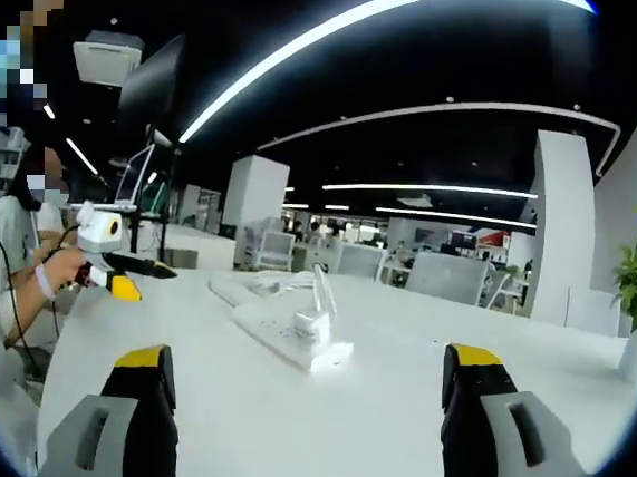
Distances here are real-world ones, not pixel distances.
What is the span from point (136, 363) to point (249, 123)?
4.431 meters

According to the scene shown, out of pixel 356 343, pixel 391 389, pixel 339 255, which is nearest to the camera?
pixel 391 389

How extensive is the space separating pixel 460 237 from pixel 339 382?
486.3cm

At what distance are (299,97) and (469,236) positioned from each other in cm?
400.3

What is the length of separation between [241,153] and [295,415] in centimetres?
564.6

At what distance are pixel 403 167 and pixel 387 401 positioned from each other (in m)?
4.640

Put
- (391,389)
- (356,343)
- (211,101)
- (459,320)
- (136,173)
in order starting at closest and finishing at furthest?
(391,389) → (356,343) → (459,320) → (136,173) → (211,101)

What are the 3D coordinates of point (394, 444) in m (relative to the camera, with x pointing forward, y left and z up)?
(0.144, -0.071, -0.183)

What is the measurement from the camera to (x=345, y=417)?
185mm

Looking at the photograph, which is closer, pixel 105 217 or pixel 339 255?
pixel 105 217

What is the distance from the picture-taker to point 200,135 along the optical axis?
449.5 cm

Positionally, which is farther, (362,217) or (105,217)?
(362,217)

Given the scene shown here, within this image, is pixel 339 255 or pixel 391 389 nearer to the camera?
pixel 391 389

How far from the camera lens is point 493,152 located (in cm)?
263.2

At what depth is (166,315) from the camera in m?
0.335

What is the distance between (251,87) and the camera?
280.6 centimetres

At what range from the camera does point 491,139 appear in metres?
2.404

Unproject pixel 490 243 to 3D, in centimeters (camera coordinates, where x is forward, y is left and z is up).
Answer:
(383.2, -344.4, -5.8)

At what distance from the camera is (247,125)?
3.874 m

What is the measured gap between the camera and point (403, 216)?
16.139ft

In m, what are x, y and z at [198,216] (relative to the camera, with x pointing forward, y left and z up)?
(5.218, 2.917, 0.555)

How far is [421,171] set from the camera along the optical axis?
4.160m

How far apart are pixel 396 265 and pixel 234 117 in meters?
3.561
